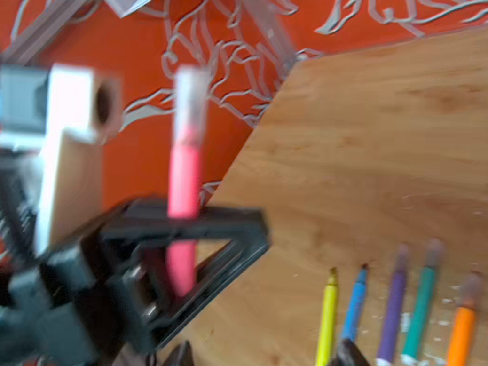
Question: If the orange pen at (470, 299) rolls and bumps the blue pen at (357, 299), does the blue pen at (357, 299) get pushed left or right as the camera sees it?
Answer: Left

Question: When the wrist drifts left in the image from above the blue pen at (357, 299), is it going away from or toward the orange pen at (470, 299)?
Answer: Away from

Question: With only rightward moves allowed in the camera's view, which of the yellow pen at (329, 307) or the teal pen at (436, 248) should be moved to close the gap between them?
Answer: The yellow pen

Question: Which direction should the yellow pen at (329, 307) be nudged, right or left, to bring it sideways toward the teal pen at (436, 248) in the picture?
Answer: Right

